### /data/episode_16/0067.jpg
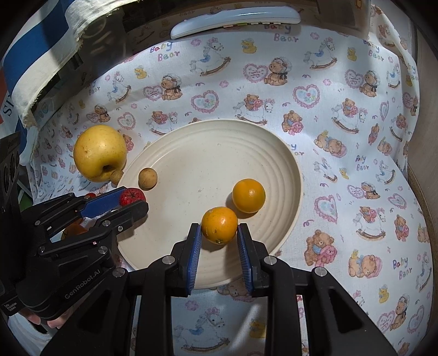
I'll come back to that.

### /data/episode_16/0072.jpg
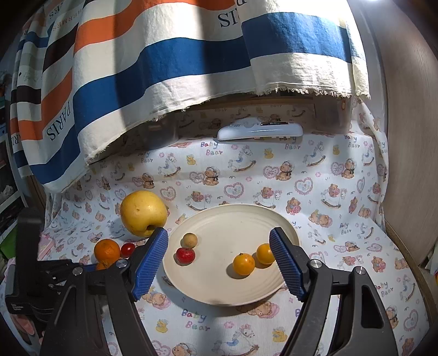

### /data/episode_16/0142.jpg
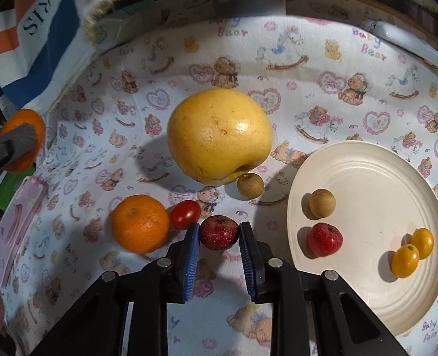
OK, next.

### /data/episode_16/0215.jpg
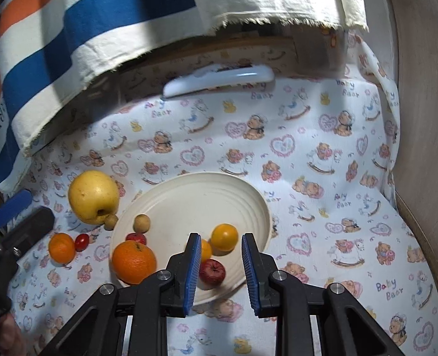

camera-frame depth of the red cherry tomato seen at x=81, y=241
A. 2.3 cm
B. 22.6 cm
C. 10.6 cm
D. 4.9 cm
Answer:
B
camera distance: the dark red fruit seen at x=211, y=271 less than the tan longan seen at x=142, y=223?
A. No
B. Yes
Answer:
B
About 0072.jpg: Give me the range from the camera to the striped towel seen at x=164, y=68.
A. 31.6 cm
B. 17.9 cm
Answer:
B
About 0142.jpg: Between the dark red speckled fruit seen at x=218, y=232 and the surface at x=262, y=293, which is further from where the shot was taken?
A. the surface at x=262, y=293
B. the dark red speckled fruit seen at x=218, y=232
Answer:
B
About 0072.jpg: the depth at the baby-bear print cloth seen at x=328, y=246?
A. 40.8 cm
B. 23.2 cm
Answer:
B
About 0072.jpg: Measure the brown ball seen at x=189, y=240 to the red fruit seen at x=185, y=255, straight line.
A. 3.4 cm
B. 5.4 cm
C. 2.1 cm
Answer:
A
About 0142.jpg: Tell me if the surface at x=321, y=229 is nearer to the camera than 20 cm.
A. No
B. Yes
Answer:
B
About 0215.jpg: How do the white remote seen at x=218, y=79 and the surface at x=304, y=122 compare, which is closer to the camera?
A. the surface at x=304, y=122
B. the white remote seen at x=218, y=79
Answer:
B
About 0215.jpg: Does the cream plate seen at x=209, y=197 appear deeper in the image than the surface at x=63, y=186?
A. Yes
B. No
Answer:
B
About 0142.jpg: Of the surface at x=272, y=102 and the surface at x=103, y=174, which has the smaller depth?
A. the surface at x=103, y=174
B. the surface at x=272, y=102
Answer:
B
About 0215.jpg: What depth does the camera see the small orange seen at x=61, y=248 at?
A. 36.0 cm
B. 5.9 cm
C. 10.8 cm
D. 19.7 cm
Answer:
D
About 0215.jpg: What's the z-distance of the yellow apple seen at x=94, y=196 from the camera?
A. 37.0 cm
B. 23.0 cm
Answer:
B
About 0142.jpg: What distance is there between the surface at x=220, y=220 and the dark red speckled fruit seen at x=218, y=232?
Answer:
0.9 cm
